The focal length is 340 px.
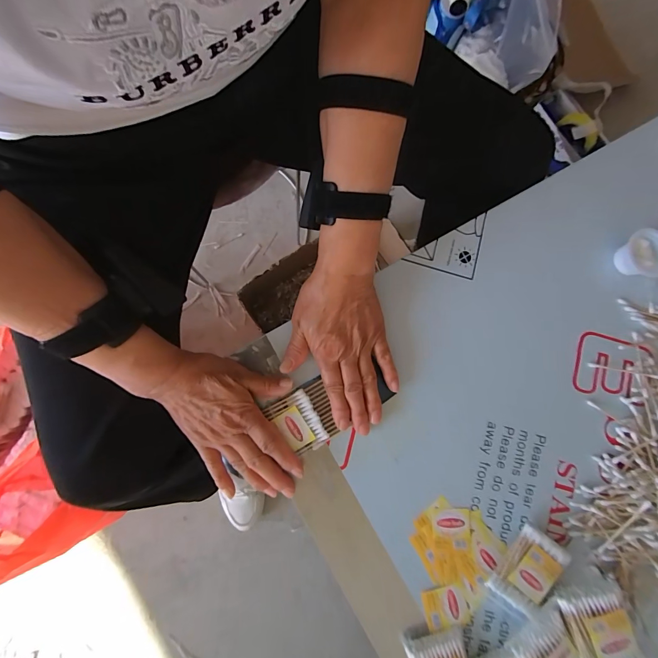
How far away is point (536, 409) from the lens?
36.9 centimetres

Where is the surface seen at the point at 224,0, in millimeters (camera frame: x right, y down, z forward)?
(-47, -146, 152)

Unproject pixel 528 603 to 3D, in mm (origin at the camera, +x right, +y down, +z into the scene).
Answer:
(194, 267, 334)

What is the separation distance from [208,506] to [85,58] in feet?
2.70

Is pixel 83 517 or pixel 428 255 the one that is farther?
pixel 83 517

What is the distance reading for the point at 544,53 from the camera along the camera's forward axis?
2.061 feet

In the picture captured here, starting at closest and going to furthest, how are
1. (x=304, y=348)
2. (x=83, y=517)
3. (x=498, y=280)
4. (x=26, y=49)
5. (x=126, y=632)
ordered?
(x=26, y=49), (x=304, y=348), (x=498, y=280), (x=83, y=517), (x=126, y=632)

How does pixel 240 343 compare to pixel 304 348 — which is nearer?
pixel 304 348

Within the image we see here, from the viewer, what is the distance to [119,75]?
157 mm

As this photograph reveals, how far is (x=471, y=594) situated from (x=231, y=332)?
2.105 feet

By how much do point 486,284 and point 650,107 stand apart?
126.8 cm

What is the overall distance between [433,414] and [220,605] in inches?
28.21

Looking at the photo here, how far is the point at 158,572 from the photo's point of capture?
2.446 feet

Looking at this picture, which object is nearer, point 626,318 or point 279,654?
point 626,318

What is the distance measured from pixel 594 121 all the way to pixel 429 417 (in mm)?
928

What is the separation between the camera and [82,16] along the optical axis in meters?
0.13

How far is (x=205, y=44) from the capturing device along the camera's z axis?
169 mm

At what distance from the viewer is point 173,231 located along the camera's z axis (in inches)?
13.23

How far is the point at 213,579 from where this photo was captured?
2.473 feet

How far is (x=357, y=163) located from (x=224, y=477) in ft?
1.03

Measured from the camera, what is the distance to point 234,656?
0.73 m

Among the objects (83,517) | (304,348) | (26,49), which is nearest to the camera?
(26,49)

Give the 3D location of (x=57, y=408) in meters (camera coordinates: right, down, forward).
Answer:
(-0.246, 0.072, 0.311)
